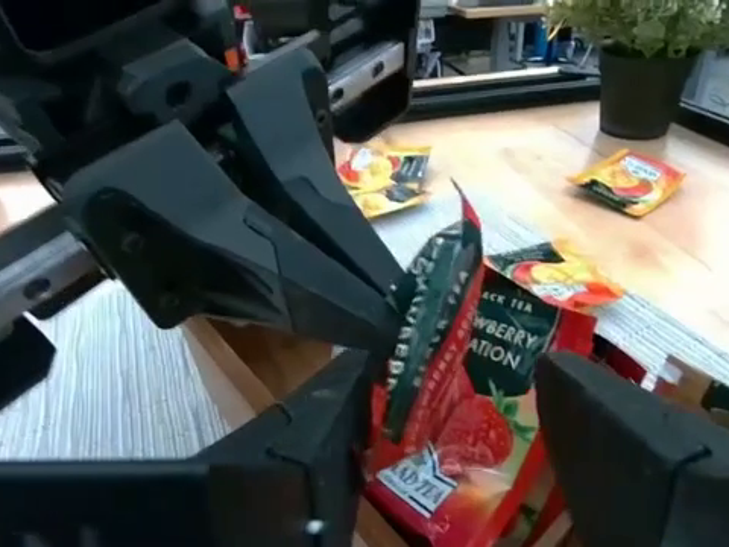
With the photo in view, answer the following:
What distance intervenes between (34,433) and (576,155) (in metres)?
0.44

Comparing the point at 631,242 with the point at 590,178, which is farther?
the point at 590,178

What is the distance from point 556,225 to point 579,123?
0.23 meters

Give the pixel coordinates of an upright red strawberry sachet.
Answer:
[454, 373]

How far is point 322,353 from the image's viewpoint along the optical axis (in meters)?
0.25

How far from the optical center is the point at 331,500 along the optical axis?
70 mm

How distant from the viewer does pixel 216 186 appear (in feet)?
0.38

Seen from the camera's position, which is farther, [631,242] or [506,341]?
[631,242]

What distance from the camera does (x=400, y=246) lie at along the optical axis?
33.1 cm

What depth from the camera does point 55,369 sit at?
263 millimetres

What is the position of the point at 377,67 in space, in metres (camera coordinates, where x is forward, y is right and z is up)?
(0.175, 0.005, 0.072)

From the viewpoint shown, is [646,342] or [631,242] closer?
[646,342]

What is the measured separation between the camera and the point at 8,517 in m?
0.04

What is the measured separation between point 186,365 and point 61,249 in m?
0.14

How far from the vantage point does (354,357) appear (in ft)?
0.32

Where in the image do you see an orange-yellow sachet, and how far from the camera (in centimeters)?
[564, 281], 27.0 centimeters

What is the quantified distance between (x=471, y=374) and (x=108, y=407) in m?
0.19

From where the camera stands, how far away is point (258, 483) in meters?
0.04

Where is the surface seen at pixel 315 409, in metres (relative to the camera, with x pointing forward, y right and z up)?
(0.073, -0.007, -0.020)
